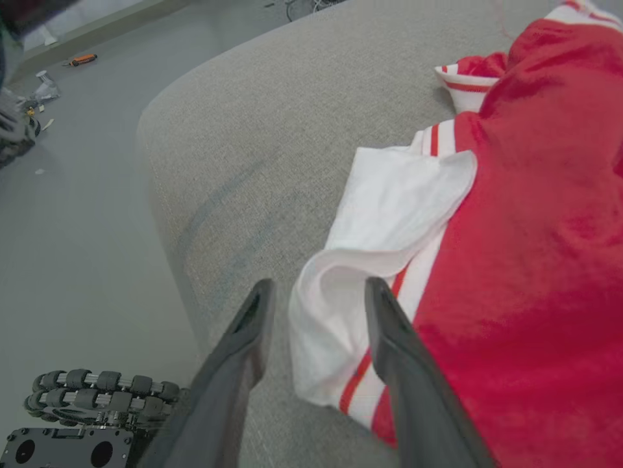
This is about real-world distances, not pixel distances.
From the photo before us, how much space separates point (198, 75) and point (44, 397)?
35.8 cm

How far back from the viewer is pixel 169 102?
1.005 feet

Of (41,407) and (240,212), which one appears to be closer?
(240,212)

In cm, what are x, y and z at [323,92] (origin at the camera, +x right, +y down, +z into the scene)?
(0.9, -10.6, 24.3)

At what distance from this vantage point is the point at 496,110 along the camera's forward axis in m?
0.150

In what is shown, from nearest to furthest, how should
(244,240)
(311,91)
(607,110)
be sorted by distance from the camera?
(607,110)
(244,240)
(311,91)

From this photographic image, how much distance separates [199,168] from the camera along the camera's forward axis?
0.227 m

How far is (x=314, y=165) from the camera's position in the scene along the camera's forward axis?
0.646 feet

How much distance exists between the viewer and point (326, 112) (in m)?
0.226

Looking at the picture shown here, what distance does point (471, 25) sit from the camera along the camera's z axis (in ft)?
0.949

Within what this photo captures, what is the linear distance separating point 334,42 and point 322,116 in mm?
130

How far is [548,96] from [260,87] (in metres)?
0.211

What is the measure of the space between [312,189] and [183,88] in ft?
0.703

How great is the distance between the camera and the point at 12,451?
0.971ft

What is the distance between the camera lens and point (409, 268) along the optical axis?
12.4 cm

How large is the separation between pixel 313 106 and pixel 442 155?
11.7cm

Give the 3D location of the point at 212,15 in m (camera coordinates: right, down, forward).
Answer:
(-0.589, -1.296, 1.903)

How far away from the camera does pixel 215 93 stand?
28.7 cm

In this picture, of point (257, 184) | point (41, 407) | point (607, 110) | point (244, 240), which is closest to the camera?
point (607, 110)

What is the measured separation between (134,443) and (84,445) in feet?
0.162

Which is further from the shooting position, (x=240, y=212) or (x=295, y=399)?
(x=240, y=212)

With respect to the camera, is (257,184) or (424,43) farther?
(424,43)

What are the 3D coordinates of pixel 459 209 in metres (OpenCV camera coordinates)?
(0.059, -0.010, 0.130)
